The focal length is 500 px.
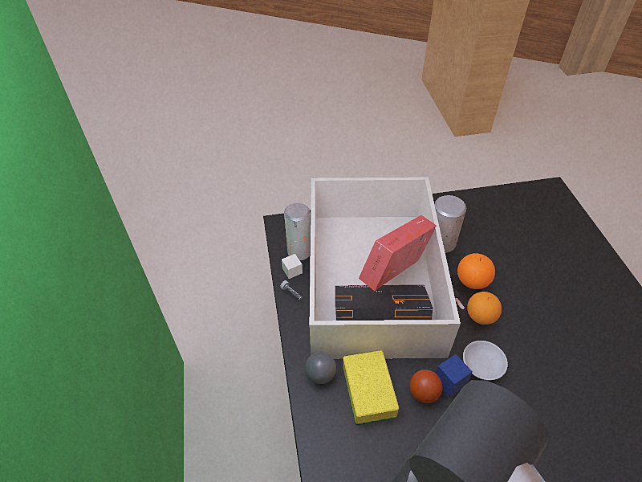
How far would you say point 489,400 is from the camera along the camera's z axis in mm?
490

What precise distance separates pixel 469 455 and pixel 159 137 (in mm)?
2329

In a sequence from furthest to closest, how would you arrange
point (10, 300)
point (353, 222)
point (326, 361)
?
1. point (353, 222)
2. point (326, 361)
3. point (10, 300)

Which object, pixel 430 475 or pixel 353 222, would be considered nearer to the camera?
pixel 430 475

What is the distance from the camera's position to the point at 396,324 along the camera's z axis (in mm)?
870

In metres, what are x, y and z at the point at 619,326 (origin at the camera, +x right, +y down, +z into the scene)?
(0.593, 0.170, 1.001)

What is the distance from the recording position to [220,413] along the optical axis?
1.550m

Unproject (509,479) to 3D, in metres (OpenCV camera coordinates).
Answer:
(0.169, 0.214, 0.452)

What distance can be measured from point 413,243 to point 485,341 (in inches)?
9.12

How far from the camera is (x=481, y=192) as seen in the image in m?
1.261

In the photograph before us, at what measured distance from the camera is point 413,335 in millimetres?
896

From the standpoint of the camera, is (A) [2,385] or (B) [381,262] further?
(B) [381,262]

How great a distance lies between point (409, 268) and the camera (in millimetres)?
1098

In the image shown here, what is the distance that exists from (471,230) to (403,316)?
0.335 m

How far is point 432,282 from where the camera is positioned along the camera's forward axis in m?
1.045

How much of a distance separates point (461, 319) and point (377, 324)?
9.27 inches

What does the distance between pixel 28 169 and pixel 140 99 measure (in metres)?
2.160

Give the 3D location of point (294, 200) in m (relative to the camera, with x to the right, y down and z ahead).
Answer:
(-0.112, -0.175, 2.172)

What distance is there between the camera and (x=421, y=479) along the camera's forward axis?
505 millimetres

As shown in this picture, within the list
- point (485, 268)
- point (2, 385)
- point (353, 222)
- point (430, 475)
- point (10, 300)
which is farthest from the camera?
point (353, 222)

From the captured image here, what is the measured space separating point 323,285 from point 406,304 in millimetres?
193

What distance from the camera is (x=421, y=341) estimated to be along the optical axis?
91.3 centimetres

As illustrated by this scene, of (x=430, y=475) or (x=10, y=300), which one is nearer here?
(x=430, y=475)
